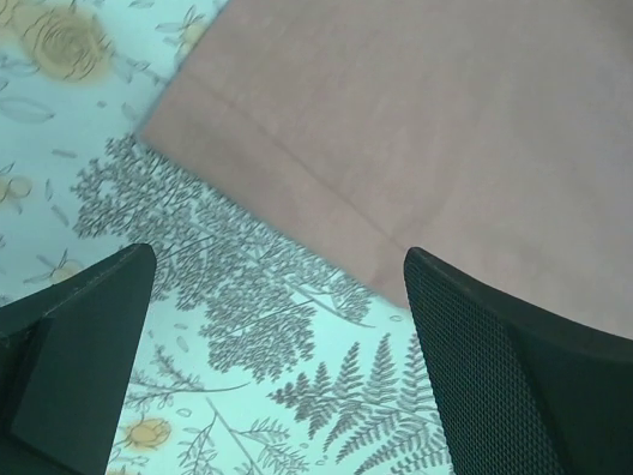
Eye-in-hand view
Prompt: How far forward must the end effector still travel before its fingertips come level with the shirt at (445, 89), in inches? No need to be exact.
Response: ~4in.

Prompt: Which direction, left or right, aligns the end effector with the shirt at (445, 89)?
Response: Right.

